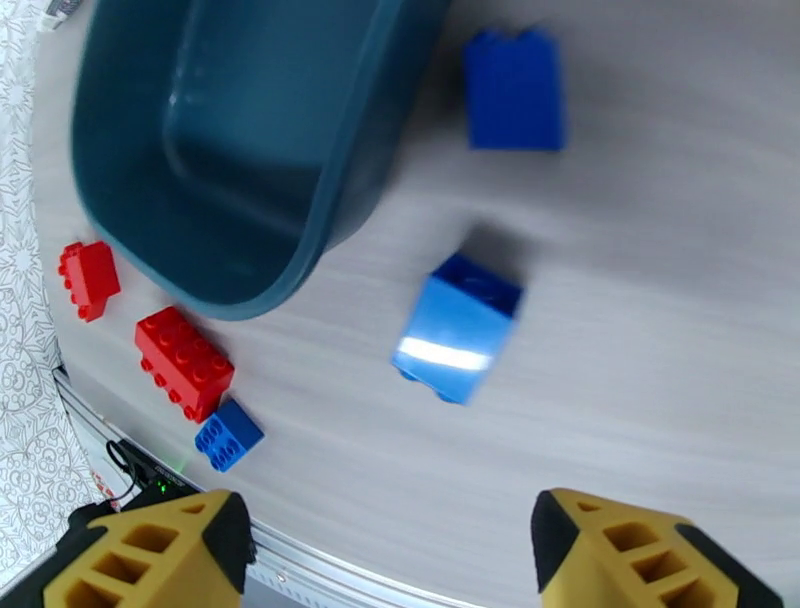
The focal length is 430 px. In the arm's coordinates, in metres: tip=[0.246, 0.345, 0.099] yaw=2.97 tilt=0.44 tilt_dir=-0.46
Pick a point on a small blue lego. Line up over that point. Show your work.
Small blue lego: pixel (229, 433)
Spot straight below the gripper: (473, 400)
Gap right in the image ≈ -0.145 m
Gap up in the image ≈ -0.071 m
Image right, in the arm's axes = (cos(yaw), sin(yaw)) = (cos(2.97), sin(2.97)) = (-0.985, 0.171)
Image up, in the arm's axes = (-sin(yaw), cos(yaw)) = (-0.171, -0.985)
Move = gap right × image right + gap up × image up = -0.145 × (-0.985, 0.171) + (-0.071) × (-0.171, -0.985) = (0.155, 0.045) m
Goal = tip + move = (0.246, 0.345) + (0.155, 0.045) = (0.401, 0.390) m
Length of the move = √(0.155² + 0.045²) = 0.161 m
Lined up already (within 0.02 m)? 0.161 ≥ 0.02, so no
